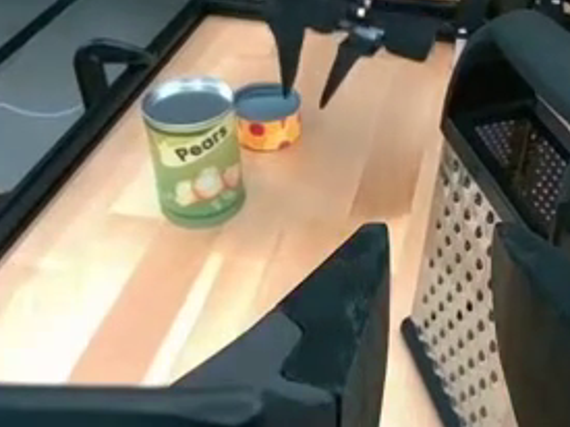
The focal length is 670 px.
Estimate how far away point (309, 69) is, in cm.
71.4
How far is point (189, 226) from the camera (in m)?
0.52
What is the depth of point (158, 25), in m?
2.48
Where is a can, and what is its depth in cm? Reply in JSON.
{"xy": [191, 102], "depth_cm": 48.9}
